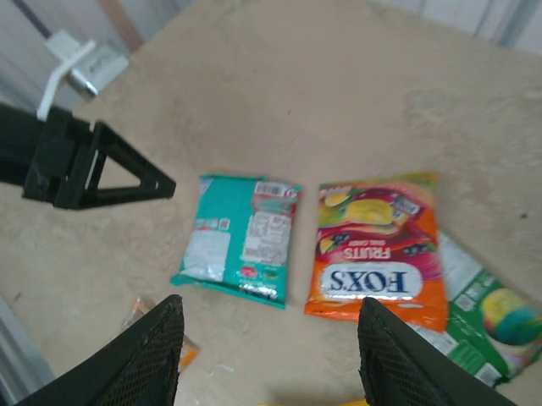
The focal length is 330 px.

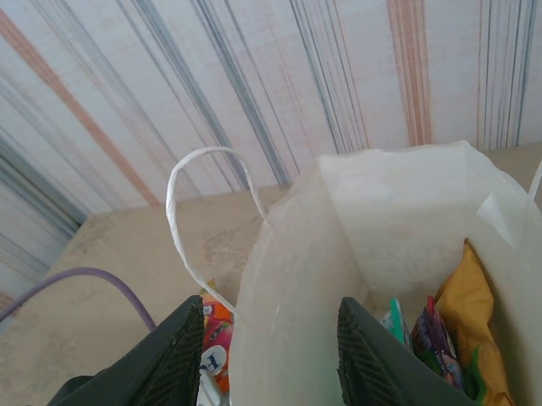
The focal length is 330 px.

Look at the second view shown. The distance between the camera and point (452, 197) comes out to 25.6 cm.
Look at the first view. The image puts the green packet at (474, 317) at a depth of 30.2 cm.
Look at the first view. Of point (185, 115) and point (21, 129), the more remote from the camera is point (185, 115).
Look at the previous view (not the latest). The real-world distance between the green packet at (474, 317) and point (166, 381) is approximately 30.9 cm.
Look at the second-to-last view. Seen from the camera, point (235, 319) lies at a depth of 37.5 cm.
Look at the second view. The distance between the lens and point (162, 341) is 7.4 cm.
